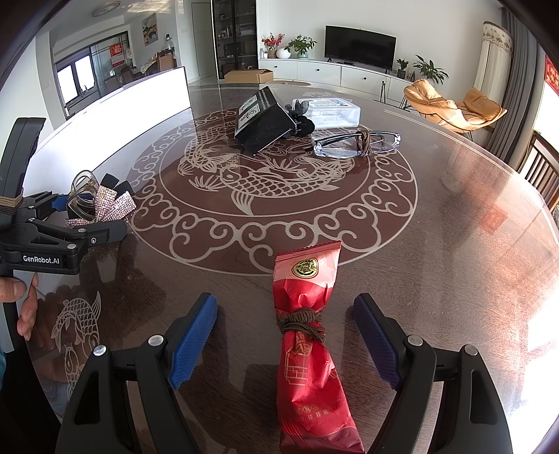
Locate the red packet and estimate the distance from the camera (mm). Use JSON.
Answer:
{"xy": [309, 342], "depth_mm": 87}

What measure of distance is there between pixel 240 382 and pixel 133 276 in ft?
0.359

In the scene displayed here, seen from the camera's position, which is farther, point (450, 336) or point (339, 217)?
point (339, 217)

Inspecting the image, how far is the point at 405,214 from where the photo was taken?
0.554ft

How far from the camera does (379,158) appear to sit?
0.228 meters

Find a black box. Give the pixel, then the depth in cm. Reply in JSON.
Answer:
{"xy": [264, 121], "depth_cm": 19.1}

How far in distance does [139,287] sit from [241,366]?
9.3 cm

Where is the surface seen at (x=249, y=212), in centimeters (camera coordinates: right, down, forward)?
(-2.7, -2.2, 17.0)

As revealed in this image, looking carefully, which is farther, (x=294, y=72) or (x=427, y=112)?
(x=294, y=72)

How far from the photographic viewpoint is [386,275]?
13.4 centimetres

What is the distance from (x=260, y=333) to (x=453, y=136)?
0.537 metres

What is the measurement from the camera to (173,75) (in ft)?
0.966

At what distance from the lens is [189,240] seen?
153mm

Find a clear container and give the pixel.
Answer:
(332, 112)

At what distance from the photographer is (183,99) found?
353mm

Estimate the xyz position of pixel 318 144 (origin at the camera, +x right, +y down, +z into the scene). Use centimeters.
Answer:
(3.4, -9.4, 19.4)

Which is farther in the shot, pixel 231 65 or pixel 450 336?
pixel 231 65

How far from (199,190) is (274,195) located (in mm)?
73

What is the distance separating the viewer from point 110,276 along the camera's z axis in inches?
5.19

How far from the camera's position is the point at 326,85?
88.57 inches
